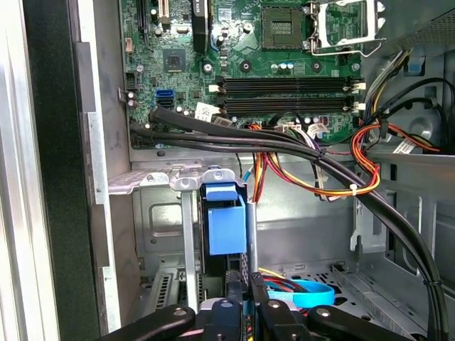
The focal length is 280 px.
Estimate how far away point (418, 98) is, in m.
0.316
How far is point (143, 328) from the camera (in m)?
0.094
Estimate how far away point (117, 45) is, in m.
0.262
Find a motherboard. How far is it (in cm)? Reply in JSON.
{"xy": [231, 62], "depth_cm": 28.4}
